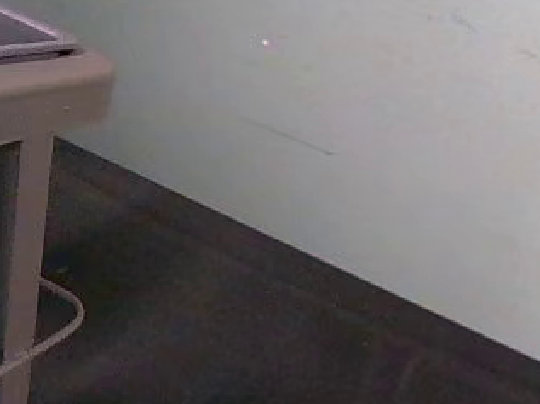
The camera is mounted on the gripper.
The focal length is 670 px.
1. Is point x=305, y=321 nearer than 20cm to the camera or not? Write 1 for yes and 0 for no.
0
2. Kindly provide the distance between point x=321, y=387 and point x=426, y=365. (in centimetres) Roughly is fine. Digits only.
7
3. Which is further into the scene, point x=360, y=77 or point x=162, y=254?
point x=360, y=77
